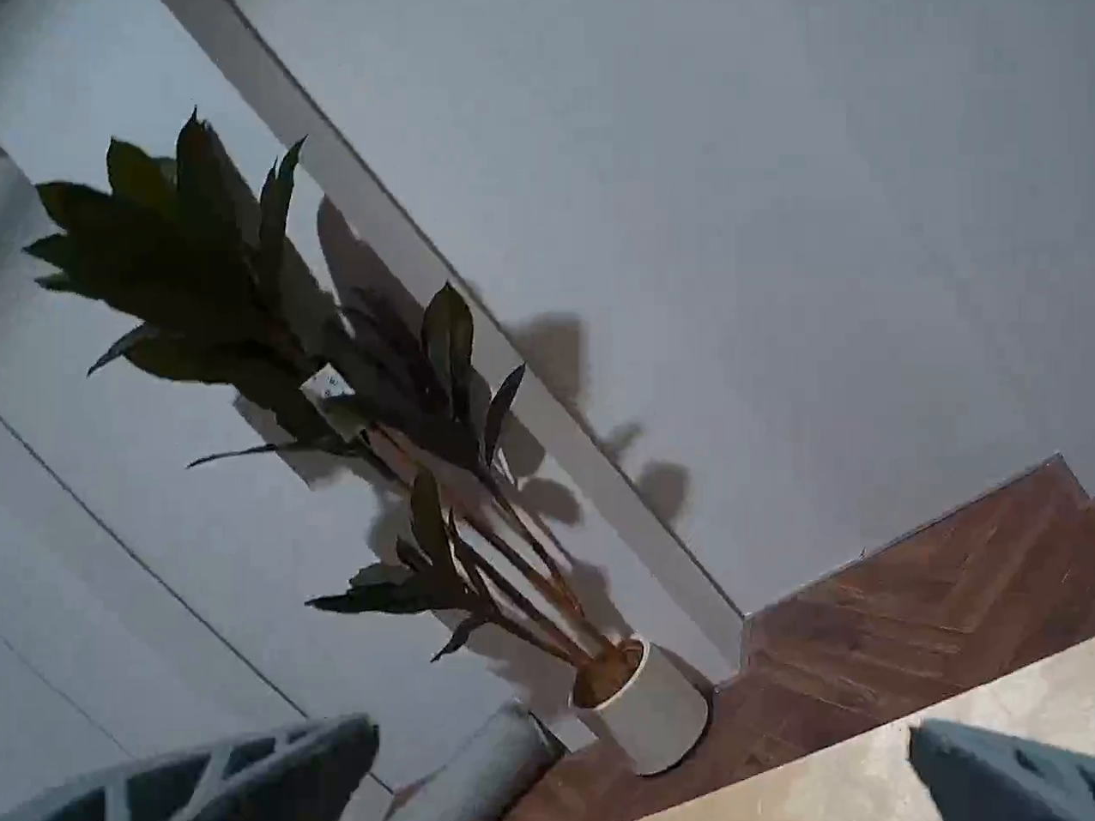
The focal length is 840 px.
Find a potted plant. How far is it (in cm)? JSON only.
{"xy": [177, 246], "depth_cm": 126.4}
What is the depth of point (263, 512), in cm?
206.8
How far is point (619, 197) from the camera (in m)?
1.58
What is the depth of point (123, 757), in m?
2.33
